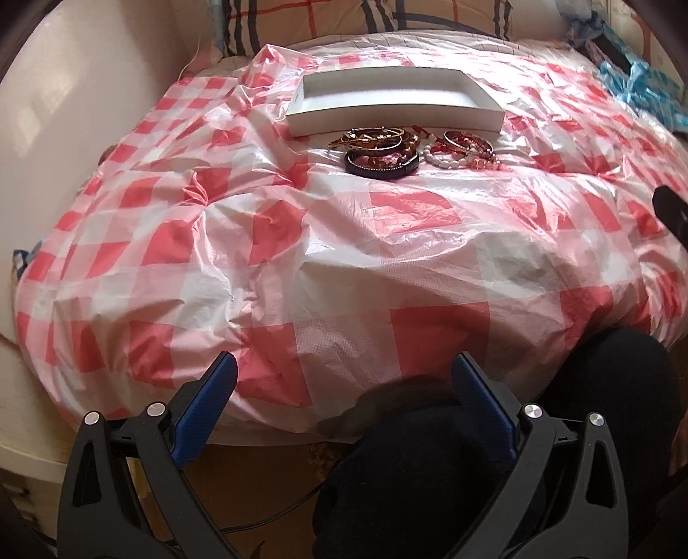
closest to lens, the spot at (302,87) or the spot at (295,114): spot at (295,114)
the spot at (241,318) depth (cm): 17.5
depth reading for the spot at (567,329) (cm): 11.6
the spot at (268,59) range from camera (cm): 47.1
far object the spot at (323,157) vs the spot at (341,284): spot at (323,157)
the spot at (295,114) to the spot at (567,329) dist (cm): 34.3
